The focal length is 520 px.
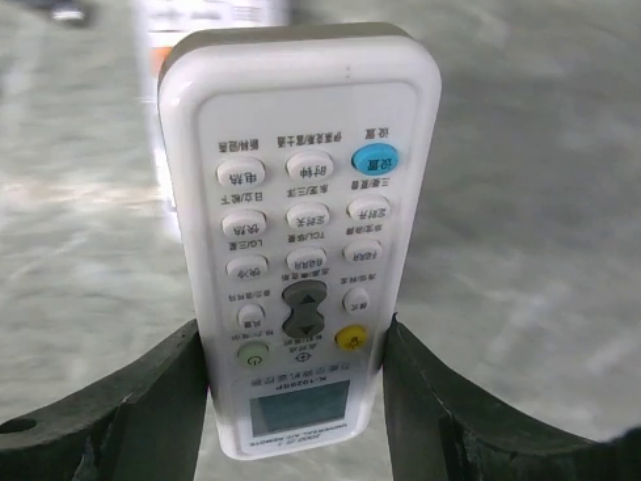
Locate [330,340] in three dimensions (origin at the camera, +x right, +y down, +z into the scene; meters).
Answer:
(0.003, 0.025, 0.128)

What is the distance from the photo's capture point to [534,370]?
9.36 inches

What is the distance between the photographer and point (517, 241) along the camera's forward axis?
0.708ft

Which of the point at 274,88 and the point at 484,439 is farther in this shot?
the point at 274,88

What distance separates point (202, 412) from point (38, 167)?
139 mm

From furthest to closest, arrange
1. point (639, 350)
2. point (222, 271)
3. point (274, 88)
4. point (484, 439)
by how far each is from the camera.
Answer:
point (639, 350), point (222, 271), point (274, 88), point (484, 439)

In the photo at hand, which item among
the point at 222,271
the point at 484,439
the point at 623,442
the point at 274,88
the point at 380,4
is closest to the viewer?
the point at 623,442

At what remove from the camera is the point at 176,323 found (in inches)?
9.30

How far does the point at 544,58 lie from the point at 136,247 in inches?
7.02

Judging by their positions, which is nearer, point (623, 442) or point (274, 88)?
point (623, 442)

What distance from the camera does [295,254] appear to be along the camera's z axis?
0.109m

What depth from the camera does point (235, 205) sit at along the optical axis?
0.321 feet

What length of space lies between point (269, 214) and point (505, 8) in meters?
0.136

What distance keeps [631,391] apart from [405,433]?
0.627 feet

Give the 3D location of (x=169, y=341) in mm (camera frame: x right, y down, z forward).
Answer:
(-36, 24, 122)

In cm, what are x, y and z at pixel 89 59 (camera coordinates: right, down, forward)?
(-8.7, -6.8, 19.7)

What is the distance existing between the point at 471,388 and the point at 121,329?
0.629 feet

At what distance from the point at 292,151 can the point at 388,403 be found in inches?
2.71

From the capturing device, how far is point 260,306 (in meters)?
0.115

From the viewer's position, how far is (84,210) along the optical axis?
8.60 inches

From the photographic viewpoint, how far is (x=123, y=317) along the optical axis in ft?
0.776

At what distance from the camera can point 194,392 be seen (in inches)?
4.93

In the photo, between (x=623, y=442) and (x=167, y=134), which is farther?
(x=167, y=134)
